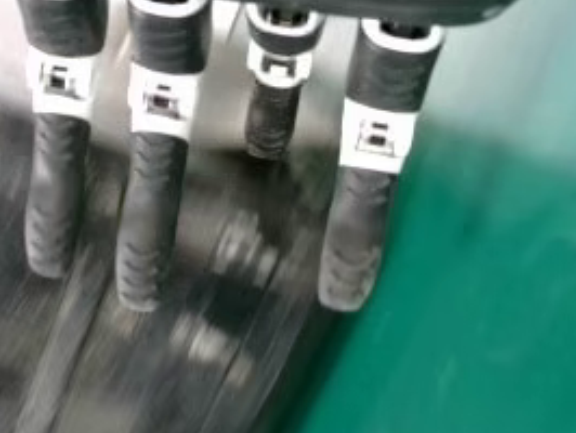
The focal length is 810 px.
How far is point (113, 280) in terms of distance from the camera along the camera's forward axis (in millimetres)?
185

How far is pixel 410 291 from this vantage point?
0.177 meters

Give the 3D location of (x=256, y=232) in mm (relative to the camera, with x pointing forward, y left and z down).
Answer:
(188, 7, 4)

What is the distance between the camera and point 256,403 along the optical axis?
0.201 metres

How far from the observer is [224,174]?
0.184 m

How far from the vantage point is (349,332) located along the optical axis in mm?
203

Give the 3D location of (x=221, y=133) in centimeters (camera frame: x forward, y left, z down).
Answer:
(18.2, 1.5, -1.9)

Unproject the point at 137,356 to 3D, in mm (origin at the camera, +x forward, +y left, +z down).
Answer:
(193, 36, 34)

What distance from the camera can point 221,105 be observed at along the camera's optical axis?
0.181 m

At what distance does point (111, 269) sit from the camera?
0.185 m

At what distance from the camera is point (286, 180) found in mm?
186

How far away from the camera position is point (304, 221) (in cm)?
19.0

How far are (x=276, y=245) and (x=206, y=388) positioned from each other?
0.041 metres
